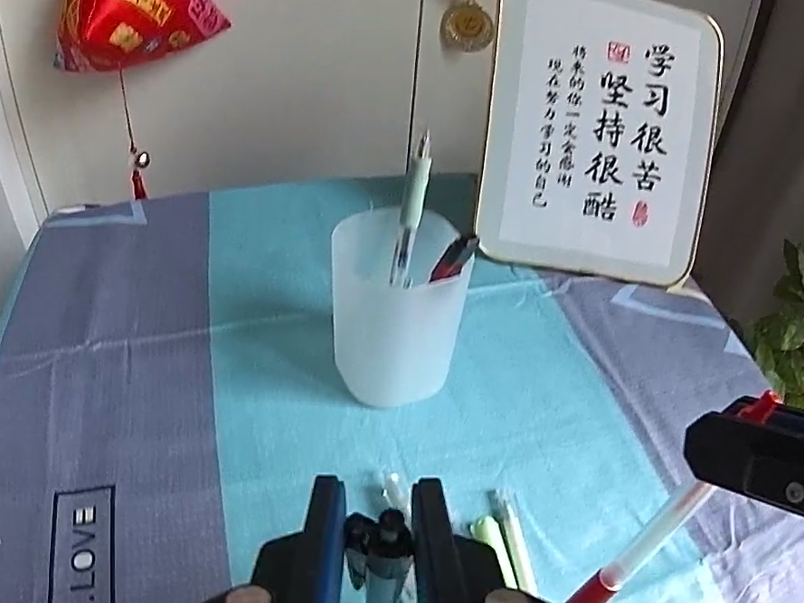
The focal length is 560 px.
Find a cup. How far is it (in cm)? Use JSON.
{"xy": [396, 326], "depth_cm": 27.9}
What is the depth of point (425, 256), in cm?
31.0
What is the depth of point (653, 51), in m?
0.357
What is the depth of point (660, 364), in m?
0.369
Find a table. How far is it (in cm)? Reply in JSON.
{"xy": [165, 326], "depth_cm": 36.4}
